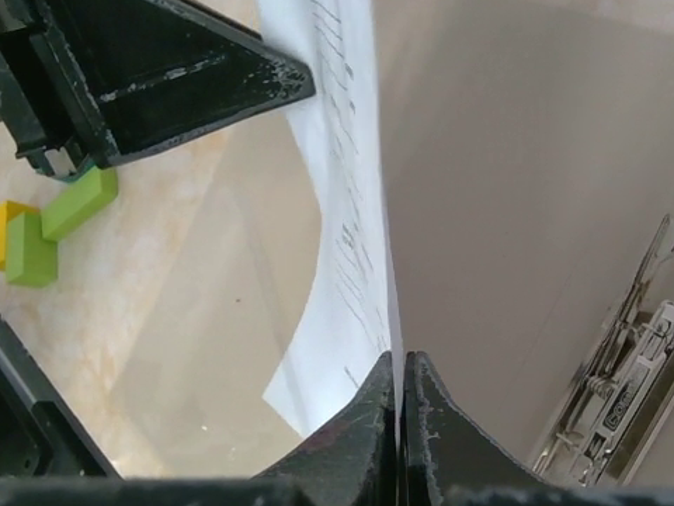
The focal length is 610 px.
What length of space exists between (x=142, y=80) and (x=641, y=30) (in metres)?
0.197

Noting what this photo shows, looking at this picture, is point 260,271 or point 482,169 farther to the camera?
point 260,271

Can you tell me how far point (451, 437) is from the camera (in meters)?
0.090

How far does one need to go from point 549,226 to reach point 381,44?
14.5 centimetres

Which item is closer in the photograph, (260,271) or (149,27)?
(149,27)

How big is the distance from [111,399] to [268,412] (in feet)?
0.463

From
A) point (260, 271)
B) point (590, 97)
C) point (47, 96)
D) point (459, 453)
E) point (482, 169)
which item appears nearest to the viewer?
point (459, 453)

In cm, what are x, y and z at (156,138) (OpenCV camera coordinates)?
(-6.7, -4.3, 24.4)

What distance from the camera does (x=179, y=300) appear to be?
388mm

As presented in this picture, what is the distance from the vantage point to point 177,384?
0.371 meters

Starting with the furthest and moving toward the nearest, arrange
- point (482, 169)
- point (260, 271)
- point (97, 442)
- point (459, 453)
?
point (97, 442), point (260, 271), point (482, 169), point (459, 453)

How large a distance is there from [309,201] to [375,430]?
25.0cm

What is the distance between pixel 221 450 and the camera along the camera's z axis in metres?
0.337

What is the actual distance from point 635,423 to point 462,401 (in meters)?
0.073

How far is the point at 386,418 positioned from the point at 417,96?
0.232 m

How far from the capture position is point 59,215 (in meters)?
0.475

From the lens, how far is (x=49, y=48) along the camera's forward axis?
218 millimetres

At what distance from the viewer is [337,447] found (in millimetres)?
88

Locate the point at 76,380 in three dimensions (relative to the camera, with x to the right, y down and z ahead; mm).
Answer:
(-177, 88, 439)

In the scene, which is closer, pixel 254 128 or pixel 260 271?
pixel 260 271

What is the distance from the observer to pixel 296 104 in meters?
0.266

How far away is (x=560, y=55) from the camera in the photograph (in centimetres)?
26.0

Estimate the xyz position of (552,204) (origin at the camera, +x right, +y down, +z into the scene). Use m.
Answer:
(0.091, -0.021, 0.247)
